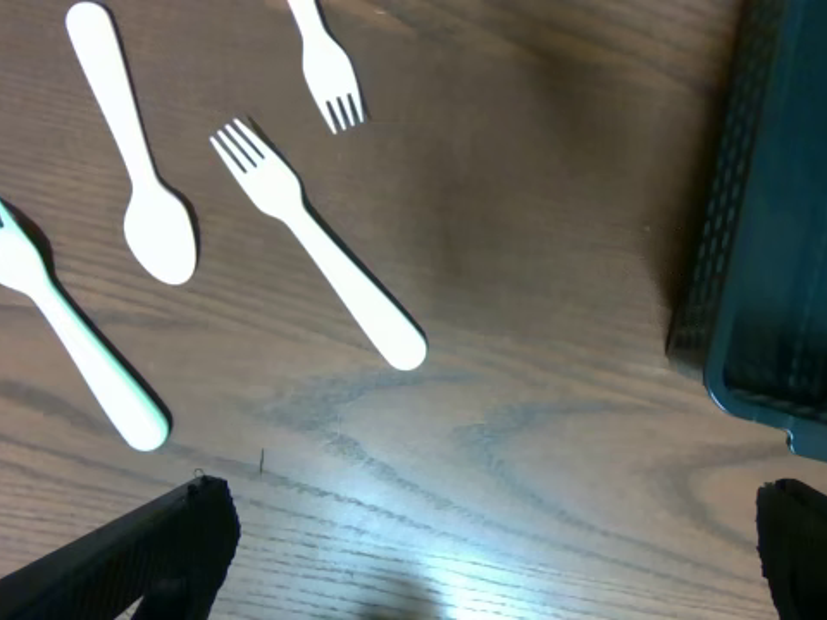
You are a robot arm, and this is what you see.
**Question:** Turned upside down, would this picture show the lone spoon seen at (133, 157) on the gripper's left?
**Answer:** no

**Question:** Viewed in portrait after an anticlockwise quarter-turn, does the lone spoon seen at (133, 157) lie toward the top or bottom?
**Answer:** bottom

